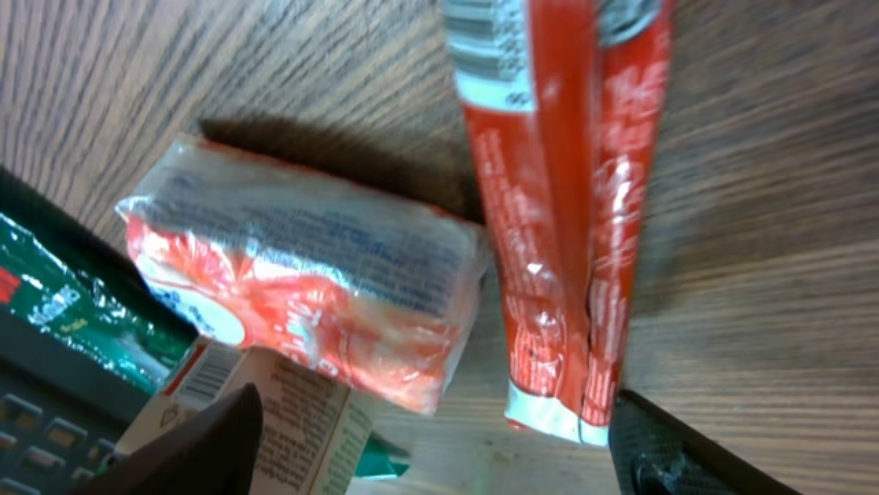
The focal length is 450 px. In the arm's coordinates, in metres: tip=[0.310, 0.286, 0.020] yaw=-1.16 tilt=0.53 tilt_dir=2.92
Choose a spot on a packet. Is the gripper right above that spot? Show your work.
Packet: pixel (309, 267)
Spot straight below the gripper: (441, 389)
Error right in the picture ≈ -0.027 m
Error up in the picture ≈ 0.030 m
Picture right, in the arm's axes = (cos(yaw), sin(yaw)) = (cos(-1.16), sin(-1.16)) = (0.399, -0.917)
Picture up, in the arm's axes = (-sin(yaw), cos(yaw)) = (0.917, 0.399)
Move = error right · picture right + error up · picture up = -0.027 · (0.399, -0.917) + 0.030 · (0.917, 0.399) = (0.017, 0.037) m
Target = tip + move = (0.310, 0.286) + (0.017, 0.037) = (0.327, 0.323) m
Distance to move = √(0.017² + 0.037²) = 0.041 m
Lined up (within 0.02 m)? 0.041 ≥ 0.02, so no
